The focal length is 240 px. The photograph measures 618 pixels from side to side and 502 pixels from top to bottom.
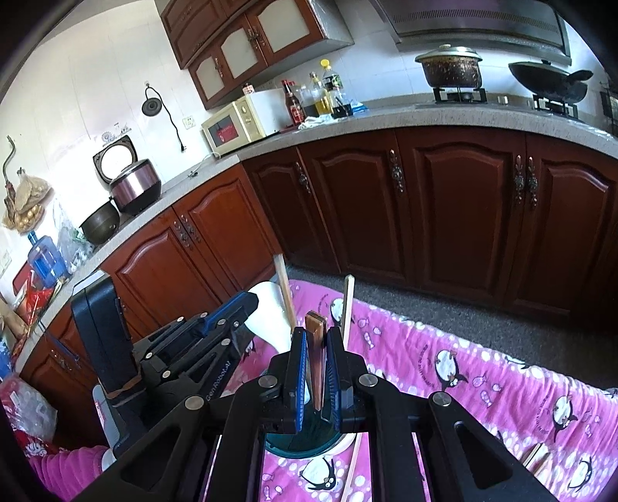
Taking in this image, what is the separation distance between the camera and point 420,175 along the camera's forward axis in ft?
2.10

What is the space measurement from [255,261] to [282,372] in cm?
124.3

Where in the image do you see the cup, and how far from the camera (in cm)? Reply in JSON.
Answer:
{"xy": [305, 440], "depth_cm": 18.9}

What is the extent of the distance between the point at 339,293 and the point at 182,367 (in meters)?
0.30

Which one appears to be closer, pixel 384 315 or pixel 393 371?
pixel 393 371

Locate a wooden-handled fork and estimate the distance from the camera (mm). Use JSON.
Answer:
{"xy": [316, 348], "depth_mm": 113}

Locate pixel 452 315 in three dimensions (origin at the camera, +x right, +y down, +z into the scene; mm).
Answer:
(600, 173, 882)

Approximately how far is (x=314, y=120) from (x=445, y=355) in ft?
3.12

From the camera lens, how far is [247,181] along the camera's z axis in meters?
1.13

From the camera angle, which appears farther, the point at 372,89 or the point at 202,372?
the point at 372,89

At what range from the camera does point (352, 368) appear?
84 mm

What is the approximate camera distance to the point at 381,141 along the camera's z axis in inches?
24.96

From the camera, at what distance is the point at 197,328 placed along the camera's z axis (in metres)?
0.19

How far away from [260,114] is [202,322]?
1.28 m

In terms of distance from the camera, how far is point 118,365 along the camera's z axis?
85mm

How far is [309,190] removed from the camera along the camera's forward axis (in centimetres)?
96.1

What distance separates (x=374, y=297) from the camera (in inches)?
43.71

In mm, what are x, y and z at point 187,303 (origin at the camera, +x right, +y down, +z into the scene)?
(-587, 135, 1014)

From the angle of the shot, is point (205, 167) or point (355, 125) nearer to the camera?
point (355, 125)
